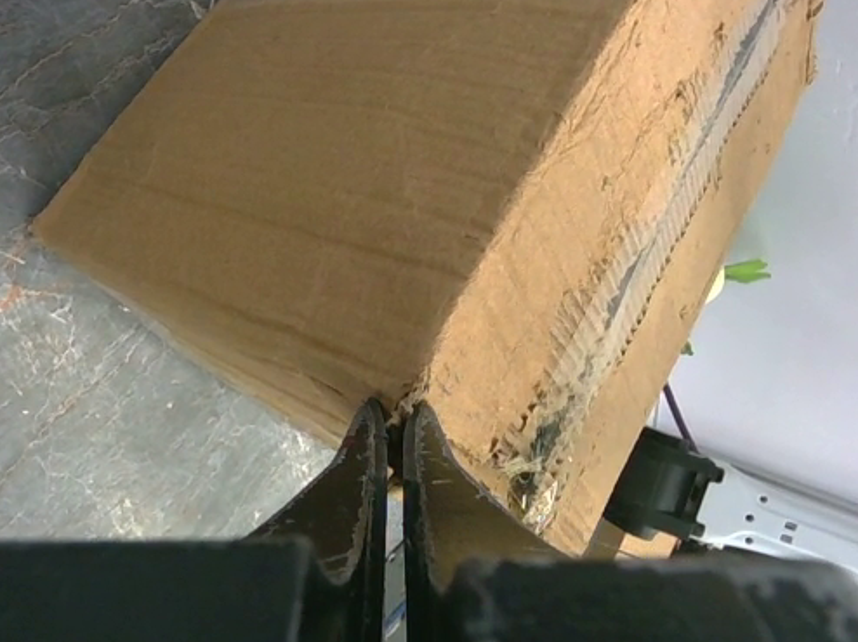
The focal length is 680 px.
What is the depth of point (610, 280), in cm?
19.5
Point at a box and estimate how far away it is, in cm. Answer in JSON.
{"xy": [448, 163], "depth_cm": 15.5}
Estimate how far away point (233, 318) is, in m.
0.165
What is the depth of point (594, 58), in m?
0.153
